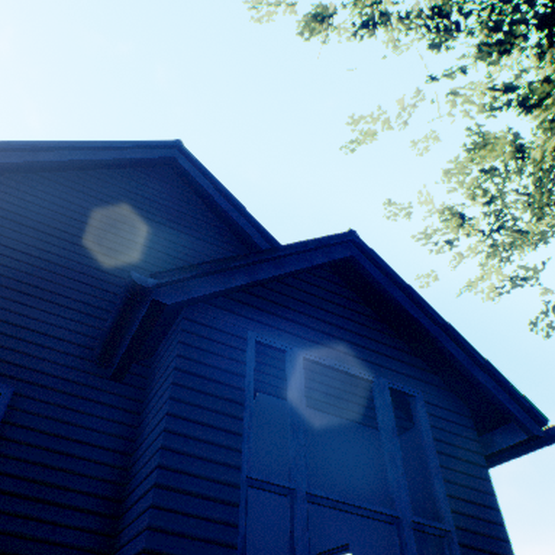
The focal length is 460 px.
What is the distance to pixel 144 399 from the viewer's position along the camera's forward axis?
5338 millimetres

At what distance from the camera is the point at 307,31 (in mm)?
12756

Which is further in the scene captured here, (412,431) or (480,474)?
(412,431)

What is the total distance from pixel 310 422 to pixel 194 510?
6.94 metres

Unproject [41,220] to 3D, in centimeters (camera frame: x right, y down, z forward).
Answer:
(-338, -81, 624)

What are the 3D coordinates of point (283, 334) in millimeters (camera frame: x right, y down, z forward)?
(43, 696, 5656)

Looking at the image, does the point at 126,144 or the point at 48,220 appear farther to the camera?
the point at 126,144

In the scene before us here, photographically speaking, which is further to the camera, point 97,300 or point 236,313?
point 97,300

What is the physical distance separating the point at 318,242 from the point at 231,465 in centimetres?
308

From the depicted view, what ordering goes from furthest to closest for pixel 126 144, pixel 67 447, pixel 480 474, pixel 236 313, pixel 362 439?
1. pixel 362 439
2. pixel 126 144
3. pixel 480 474
4. pixel 236 313
5. pixel 67 447

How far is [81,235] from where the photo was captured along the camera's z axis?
647 centimetres

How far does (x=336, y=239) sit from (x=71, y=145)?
4.23m

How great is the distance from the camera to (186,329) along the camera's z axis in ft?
16.1

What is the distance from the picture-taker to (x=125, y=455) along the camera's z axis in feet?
15.8

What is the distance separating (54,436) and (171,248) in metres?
3.52

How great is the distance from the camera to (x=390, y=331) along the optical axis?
22.3 feet

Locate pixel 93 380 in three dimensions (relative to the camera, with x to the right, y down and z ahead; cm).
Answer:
(-218, 122, 517)

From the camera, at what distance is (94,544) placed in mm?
4145

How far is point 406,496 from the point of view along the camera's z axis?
16.6 feet

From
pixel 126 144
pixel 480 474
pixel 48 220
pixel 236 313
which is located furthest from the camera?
pixel 126 144

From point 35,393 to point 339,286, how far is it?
4.28 meters

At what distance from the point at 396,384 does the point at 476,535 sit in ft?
5.84

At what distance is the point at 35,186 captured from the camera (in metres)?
6.59
